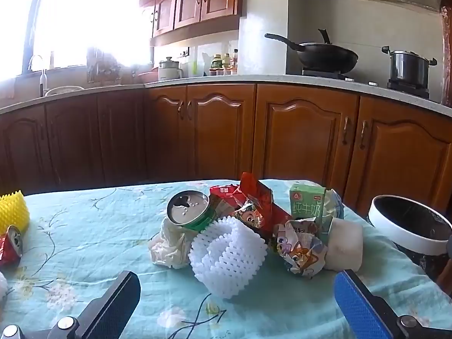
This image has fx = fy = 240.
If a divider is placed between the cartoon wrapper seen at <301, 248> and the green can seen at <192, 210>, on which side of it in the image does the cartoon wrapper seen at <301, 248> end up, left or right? right
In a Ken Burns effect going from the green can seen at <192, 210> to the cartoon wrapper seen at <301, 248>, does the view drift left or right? right
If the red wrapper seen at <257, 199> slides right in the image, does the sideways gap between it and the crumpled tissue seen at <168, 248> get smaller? no
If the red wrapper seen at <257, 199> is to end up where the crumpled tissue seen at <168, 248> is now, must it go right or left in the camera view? left
